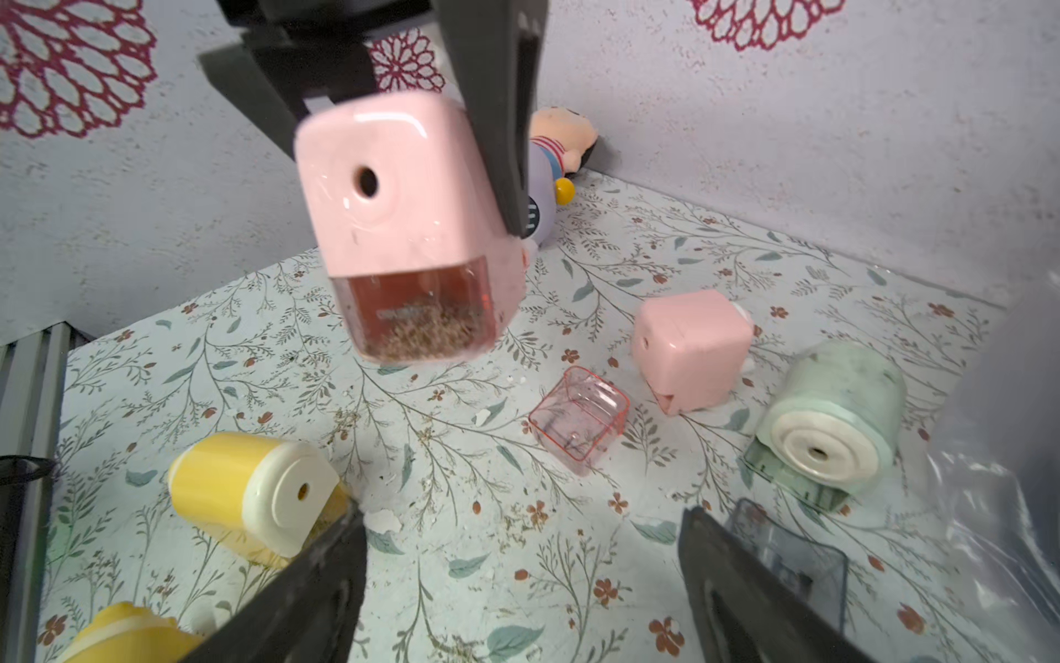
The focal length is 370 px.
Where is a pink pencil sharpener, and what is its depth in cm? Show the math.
Position in the image: (693, 332)
Edge pixels: (685, 294), (703, 407)
Apparent span = sqrt((703 - 685)^2 + (407 - 294)^2) = 114 px
Real span: about 8.4 cm
Depth = focal length * real span / apparent span = 370 * 8.4 / 114 = 27.3 cm
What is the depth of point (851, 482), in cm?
20.0
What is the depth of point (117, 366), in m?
0.381
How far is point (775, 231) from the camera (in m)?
0.472
